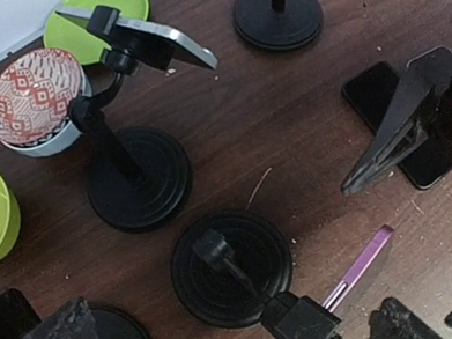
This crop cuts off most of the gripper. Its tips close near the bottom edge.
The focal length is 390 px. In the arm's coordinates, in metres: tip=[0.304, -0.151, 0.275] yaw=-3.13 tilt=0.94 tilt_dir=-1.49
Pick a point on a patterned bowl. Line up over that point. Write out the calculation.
Patterned bowl: pixel (37, 100)
Going straight down, the gripper lands at: (261, 322)
Gap right in the picture ≈ -0.249 m
Gap up in the picture ≈ 0.226 m
Picture right, in the arm's axes = (cos(yaw), sin(yaw)) = (cos(-3.13), sin(-3.13)) = (-1.000, -0.012)
Picture up, in the arm's axes = (-sin(yaw), cos(yaw)) = (0.012, -1.000)
Move = gap right · picture right + gap up · picture up = -0.249 · (-1.000, -0.012) + 0.226 · (0.012, -1.000) = (0.252, -0.223) m
Target = tip + move = (0.304, -0.151) + (0.252, -0.223) = (0.556, -0.374) m
Distance to move = √(0.252² + (-0.223)²) = 0.337 m
Lined up before the move (within 0.02 m)? 0.337 ≥ 0.02, so no
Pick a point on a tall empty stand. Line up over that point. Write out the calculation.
Tall empty stand: pixel (276, 12)
Going straight down, the gripper lands at: (261, 322)
Gap right in the picture ≈ 0.031 m
Gap up in the picture ≈ 0.340 m
Picture right, in the arm's axes = (cos(yaw), sin(yaw)) = (cos(-3.13), sin(-3.13)) = (-1.000, -0.012)
Picture up, in the arm's axes = (-sin(yaw), cos(yaw)) = (0.012, -1.000)
Move = gap right · picture right + gap up · picture up = 0.031 · (-1.000, -0.012) + 0.340 · (0.012, -1.000) = (-0.027, -0.340) m
Target = tip + move = (0.304, -0.151) + (-0.027, -0.340) = (0.277, -0.491) m
Distance to move = √((-0.027)² + (-0.340)²) = 0.341 m
Lined up before the move (within 0.02 m)? 0.341 ≥ 0.02, so no
